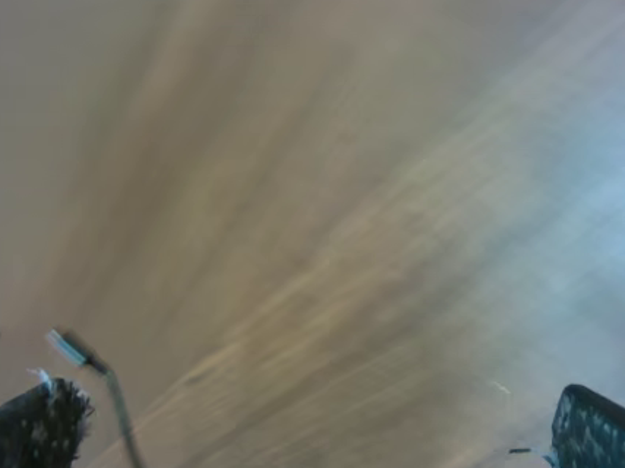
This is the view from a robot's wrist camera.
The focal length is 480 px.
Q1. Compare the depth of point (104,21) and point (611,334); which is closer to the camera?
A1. Point (611,334)

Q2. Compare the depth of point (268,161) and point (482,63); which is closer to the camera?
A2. Point (482,63)

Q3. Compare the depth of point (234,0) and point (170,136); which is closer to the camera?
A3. Point (234,0)

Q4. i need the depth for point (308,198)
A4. About 36.9 centimeters

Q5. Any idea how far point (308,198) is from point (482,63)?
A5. About 15.7 centimeters

